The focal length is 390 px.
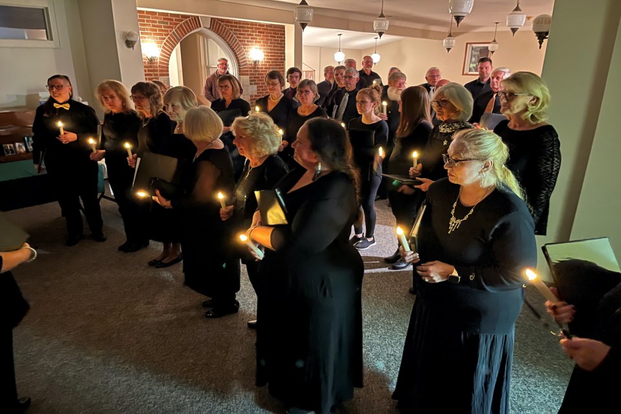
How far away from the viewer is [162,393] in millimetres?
2213

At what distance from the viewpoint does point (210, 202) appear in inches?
99.1

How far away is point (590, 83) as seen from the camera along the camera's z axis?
9.32 ft

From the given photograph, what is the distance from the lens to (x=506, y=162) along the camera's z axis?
2348 mm

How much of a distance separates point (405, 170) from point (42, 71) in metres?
5.76

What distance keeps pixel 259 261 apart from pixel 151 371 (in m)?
0.99

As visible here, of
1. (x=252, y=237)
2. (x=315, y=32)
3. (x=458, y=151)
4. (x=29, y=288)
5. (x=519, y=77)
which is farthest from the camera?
(x=315, y=32)

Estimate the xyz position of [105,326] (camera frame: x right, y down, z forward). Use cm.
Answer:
(-146, 86, 280)

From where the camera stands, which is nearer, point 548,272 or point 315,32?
point 548,272

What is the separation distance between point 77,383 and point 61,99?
8.96 ft

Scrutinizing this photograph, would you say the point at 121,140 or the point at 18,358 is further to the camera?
the point at 121,140

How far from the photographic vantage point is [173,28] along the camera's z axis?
25.4 feet

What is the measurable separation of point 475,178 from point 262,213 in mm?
902

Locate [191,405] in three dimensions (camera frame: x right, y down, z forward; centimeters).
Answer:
(-65, 108, 214)

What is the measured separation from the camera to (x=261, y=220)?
183cm

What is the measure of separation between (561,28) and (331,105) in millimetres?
3743

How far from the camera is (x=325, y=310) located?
1776 millimetres

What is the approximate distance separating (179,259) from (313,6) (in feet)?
26.0

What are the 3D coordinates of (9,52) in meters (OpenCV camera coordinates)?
(-4.23, -2.17, 5.51)

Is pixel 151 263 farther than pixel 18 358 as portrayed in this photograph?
Yes

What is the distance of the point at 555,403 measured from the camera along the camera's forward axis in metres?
2.16

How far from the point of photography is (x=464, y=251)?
5.06 ft

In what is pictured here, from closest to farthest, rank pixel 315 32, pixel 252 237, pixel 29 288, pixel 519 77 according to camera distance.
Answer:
pixel 252 237 < pixel 519 77 < pixel 29 288 < pixel 315 32
